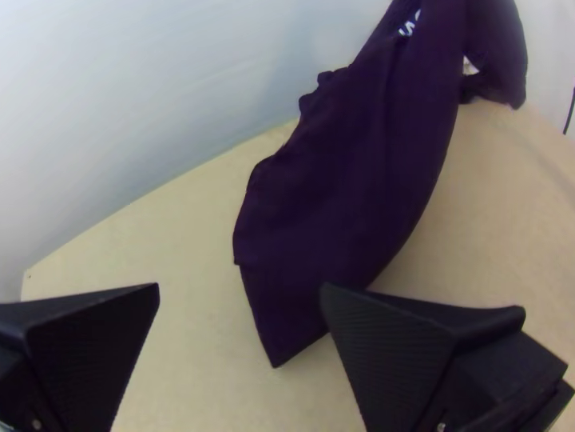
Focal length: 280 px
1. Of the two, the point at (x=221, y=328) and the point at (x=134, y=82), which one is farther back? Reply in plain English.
Looks like the point at (x=134, y=82).
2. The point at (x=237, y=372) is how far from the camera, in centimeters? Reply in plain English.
Its depth is about 23.6 cm.
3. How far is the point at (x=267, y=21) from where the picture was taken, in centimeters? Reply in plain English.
47.5 cm.
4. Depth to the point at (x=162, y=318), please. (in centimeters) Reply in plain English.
28.3 cm.
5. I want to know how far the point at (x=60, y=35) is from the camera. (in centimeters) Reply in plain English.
27.8 cm or so.
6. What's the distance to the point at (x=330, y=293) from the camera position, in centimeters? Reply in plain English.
The point at (x=330, y=293) sits about 10.3 cm away.
